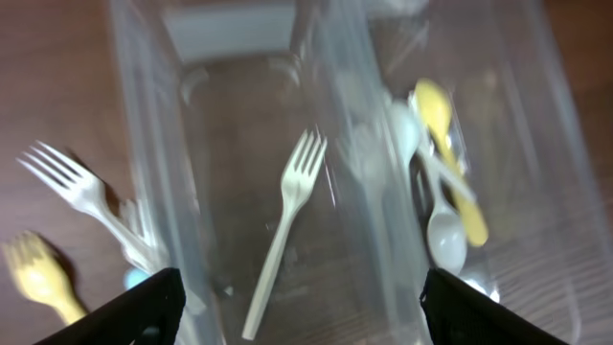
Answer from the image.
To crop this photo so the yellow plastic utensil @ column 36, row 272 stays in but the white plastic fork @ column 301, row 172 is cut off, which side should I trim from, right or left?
right
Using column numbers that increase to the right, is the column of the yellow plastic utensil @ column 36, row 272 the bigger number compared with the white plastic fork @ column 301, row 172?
no
